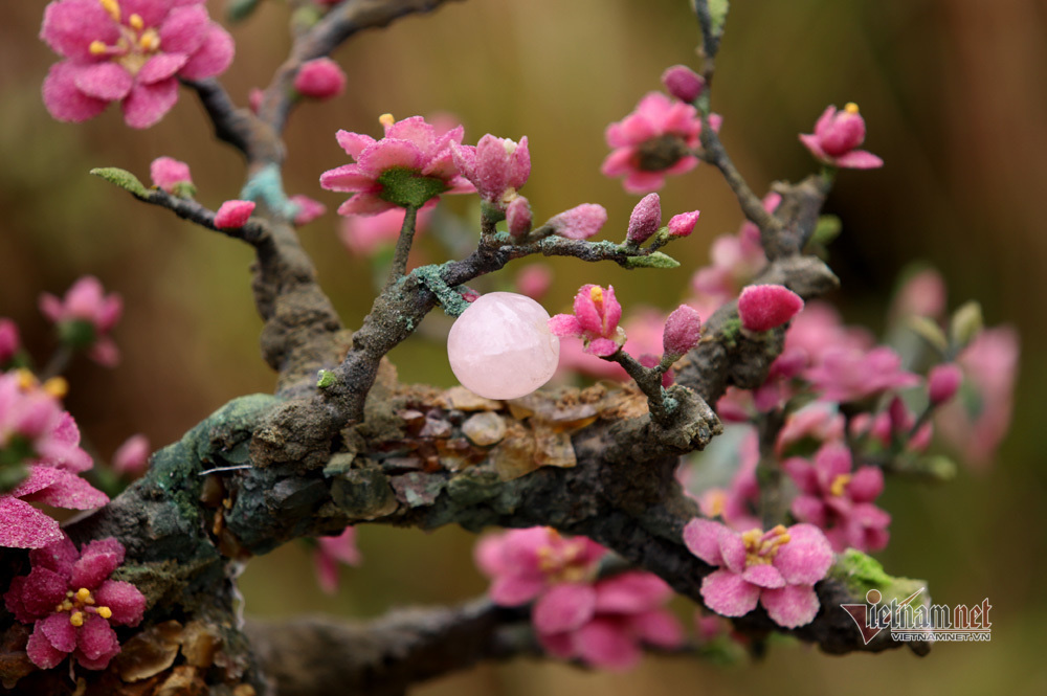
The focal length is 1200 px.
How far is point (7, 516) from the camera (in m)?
0.17
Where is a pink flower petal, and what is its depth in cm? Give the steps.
Pixel: (563, 608)
Opposite edges: (534, 622), (595, 592)
Size in the image = √((595 - 534)² + (622 - 592)²) = 68 px
Real size ≈ 1.4 cm
Depth = focal length × real size / size in the image = 1200 × 1.4 / 68 = 24.7 cm
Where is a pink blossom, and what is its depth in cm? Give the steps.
Pixel: (396, 167)
Opposite edges: (320, 184), (461, 141)
Size in the image = √((461 - 320)² + (184 - 141)²) = 147 px
Real size ≈ 2.0 cm
Depth = focal length × real size / size in the image = 1200 × 2.0 / 147 = 16.3 cm
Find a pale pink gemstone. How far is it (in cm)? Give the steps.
Pixel: (503, 346)
Opposite edges: (447, 352), (559, 341)
Size in the image = √((559 - 447)² + (352 - 341)²) = 113 px
Real size ≈ 1.5 cm
Depth = focal length × real size / size in the image = 1200 × 1.5 / 113 = 15.9 cm
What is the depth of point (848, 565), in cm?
20.0
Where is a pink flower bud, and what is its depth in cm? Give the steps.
Pixel: (841, 139)
Opposite edges: (818, 120), (875, 167)
Size in the image = √((875 - 818)² + (167 - 120)²) = 74 px
Real size ≈ 1.3 cm
Depth = focal length × real size / size in the image = 1200 × 1.3 / 74 = 21.1 cm
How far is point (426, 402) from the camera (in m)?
0.20
